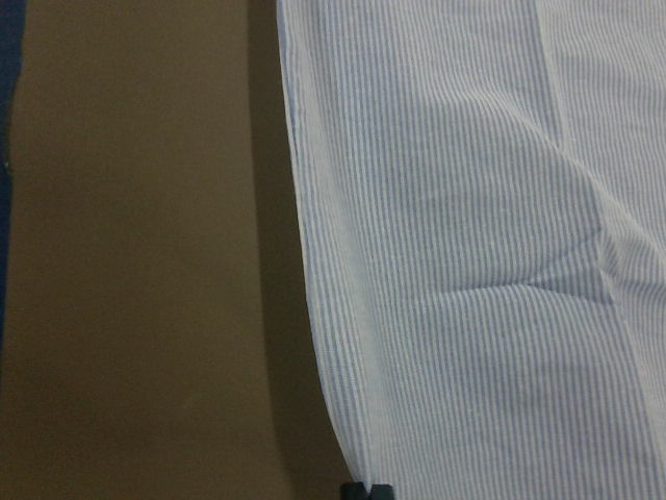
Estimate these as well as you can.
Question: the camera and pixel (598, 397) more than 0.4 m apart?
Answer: No.

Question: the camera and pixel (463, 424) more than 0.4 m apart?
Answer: No.

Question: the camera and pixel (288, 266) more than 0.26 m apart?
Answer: No.

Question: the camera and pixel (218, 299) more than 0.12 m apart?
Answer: Yes.

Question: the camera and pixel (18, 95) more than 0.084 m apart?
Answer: Yes.

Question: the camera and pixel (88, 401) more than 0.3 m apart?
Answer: No.

